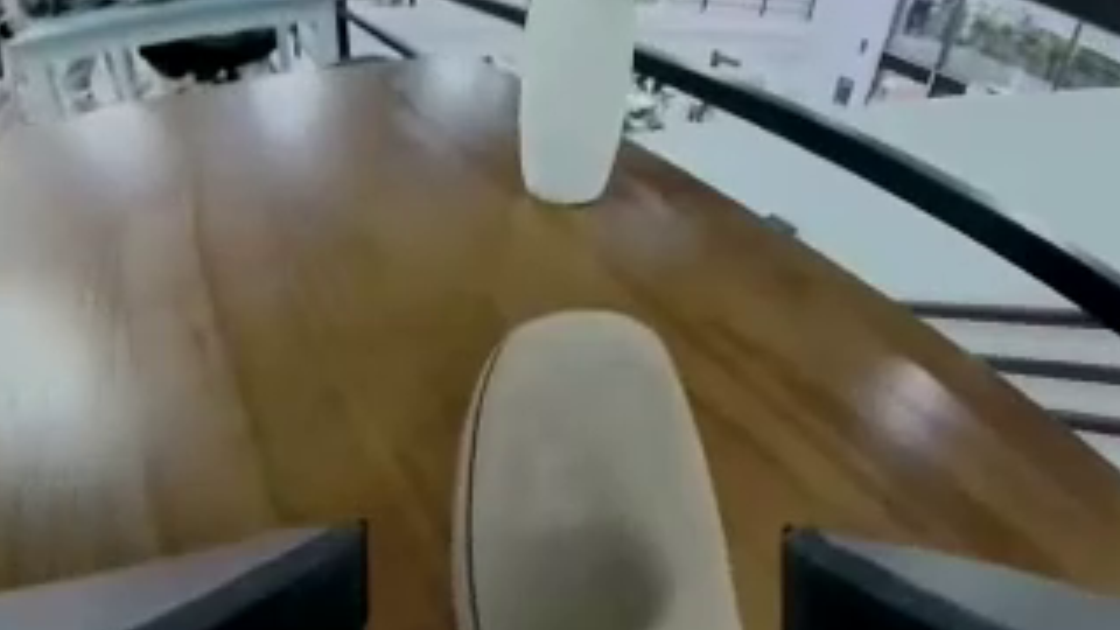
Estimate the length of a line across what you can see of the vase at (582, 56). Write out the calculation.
True size ≈ 7.1 cm
Edge pixels: (523, 53), (631, 60)
Size in the image = √((631 − 523)² + (60 − 53)²) = 108 px
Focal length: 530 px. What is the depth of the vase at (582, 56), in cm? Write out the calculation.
Depth = focal length × true size / size in the image = 530 × 7.1 / 108 = 34.8 cm
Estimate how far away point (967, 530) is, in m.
0.189
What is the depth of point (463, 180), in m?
0.400
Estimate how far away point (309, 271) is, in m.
0.291
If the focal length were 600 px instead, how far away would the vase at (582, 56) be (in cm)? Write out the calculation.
Depth = focal length × true size / size in the image = 600 × 7.1 / 108 = 39.4 cm
